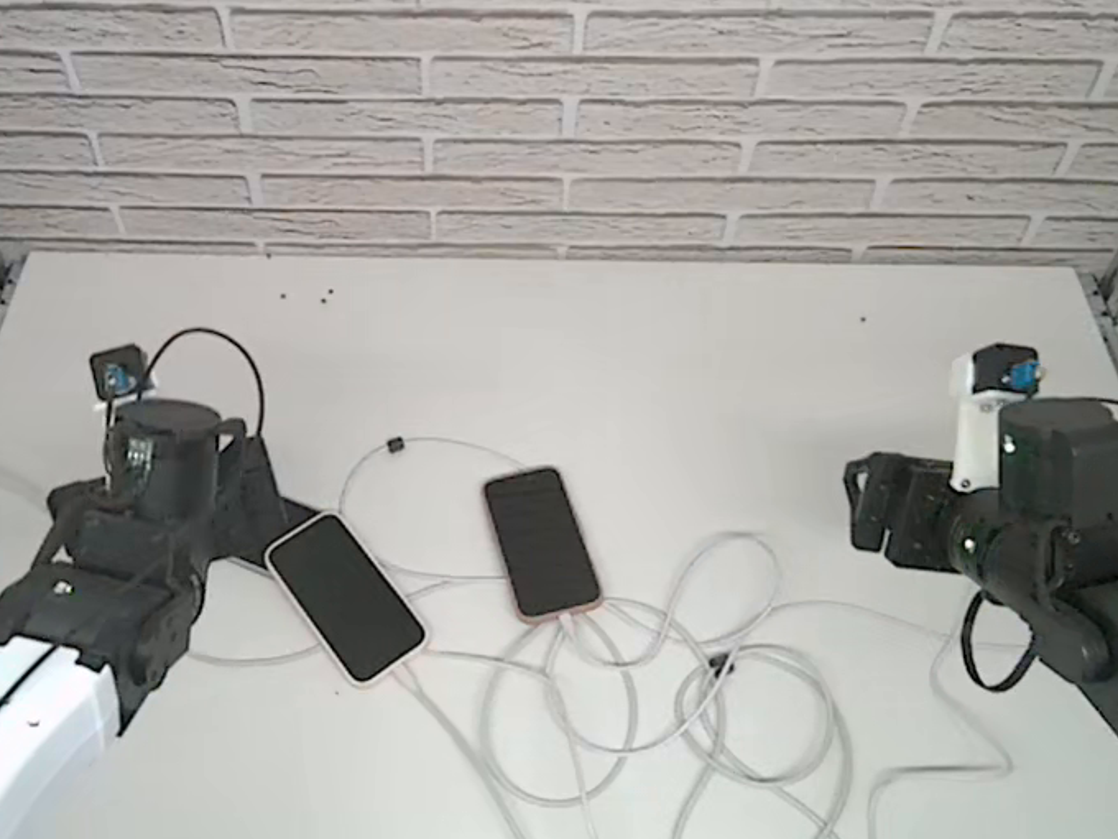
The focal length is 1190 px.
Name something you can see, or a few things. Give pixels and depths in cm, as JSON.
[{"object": "phone with salmon pink case", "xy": [548, 568], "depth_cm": 99.1}, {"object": "white cable with lilac tint", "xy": [392, 443], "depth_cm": 109.0}]
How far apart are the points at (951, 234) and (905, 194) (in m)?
0.082
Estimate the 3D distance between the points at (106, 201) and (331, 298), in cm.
24.4
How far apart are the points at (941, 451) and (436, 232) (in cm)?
53.4
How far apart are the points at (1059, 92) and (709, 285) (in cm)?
36.8
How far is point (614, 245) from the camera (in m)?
1.233
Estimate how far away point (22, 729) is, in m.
0.515
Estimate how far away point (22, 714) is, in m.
0.525
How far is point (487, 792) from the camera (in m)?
0.880
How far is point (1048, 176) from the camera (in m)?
1.168
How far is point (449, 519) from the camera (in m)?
1.039
